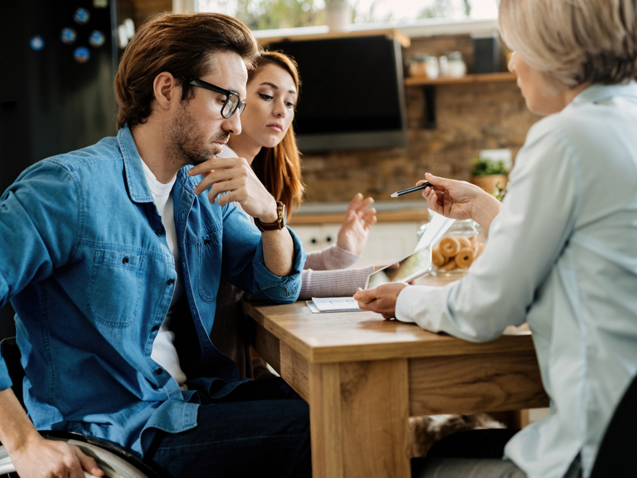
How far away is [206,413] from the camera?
1.23m

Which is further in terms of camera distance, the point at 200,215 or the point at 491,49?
the point at 491,49

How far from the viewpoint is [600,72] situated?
95 centimetres

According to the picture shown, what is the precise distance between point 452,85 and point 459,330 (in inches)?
132

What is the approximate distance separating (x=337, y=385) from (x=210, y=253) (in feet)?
1.90

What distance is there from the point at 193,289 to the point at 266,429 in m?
0.37

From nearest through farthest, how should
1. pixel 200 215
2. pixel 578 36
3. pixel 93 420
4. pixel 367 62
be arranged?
pixel 578 36 < pixel 93 420 < pixel 200 215 < pixel 367 62

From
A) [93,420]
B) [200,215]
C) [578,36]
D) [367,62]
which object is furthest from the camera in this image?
[367,62]

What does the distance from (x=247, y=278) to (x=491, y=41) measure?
9.59 ft

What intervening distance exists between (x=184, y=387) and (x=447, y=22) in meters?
3.35

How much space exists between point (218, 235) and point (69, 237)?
411mm

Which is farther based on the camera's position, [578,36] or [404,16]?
[404,16]

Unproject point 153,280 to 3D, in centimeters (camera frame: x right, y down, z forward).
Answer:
(-33, 8, 130)

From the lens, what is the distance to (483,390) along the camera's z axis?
3.50ft

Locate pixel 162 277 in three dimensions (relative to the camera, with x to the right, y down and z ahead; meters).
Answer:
(-0.31, 0.08, 1.30)

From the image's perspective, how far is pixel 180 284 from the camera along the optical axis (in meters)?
1.43

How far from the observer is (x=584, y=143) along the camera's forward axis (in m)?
0.88

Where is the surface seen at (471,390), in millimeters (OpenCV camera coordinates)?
(247, 245, 1069)

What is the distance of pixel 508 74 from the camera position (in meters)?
3.91

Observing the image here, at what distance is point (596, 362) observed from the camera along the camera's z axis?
871 millimetres

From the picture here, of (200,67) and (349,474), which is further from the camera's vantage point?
(200,67)

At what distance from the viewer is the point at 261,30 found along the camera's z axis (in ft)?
13.8

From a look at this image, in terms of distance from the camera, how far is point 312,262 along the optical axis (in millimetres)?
2173
